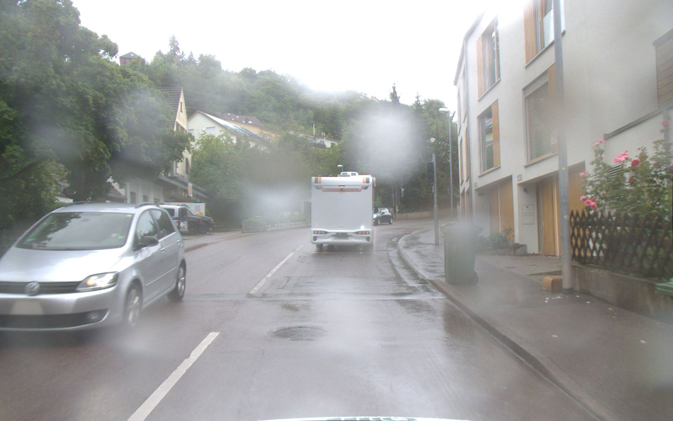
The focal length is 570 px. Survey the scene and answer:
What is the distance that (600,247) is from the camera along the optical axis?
27.4 feet

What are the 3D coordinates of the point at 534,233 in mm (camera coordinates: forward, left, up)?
(18432, -6248, -814)

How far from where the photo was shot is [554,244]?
16.9 meters

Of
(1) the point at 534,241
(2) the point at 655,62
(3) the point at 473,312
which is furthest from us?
(1) the point at 534,241

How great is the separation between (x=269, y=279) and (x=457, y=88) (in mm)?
25379

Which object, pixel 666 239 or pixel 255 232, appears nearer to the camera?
pixel 666 239

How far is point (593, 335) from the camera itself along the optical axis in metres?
6.25

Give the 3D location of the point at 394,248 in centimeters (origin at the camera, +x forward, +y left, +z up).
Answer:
(2219, -205, -153)

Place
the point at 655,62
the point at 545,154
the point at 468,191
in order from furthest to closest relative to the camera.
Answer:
1. the point at 468,191
2. the point at 545,154
3. the point at 655,62

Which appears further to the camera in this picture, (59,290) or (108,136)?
(108,136)

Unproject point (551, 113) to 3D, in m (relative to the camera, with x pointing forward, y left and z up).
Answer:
(15.64, -5.80, 2.45)

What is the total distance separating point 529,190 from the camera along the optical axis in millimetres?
18471

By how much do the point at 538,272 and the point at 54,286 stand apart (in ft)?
30.6

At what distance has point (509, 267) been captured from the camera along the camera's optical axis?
13333mm

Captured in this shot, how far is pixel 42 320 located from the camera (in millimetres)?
6623

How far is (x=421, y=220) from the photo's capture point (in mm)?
56538

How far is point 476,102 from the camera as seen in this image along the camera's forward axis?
23.3m

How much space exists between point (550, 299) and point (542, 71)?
9778 millimetres

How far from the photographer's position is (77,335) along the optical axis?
6718mm

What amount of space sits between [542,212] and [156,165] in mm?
13054

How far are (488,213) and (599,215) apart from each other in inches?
612

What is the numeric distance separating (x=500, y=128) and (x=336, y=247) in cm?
715

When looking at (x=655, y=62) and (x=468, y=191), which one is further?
(x=468, y=191)
